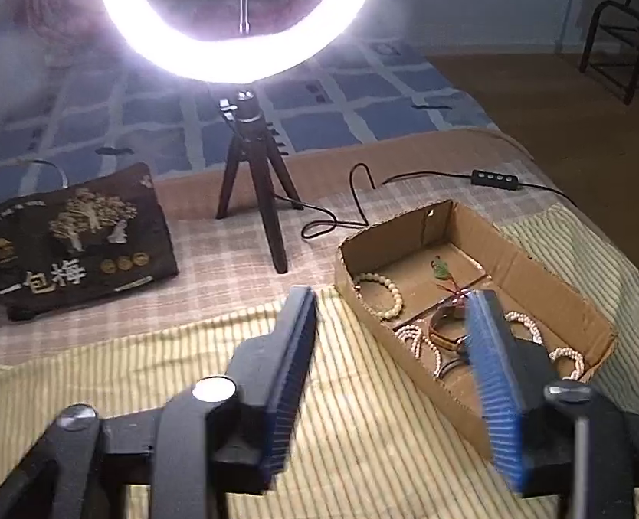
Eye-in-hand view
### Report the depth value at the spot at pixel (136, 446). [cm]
About 7.7 cm.

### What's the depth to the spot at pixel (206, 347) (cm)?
That's 46.9 cm.

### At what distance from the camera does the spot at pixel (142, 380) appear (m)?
I'd estimate 0.439 m.

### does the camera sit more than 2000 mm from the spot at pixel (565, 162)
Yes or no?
no

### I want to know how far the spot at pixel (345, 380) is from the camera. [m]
That's 0.445 m.

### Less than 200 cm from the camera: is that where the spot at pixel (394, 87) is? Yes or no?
yes

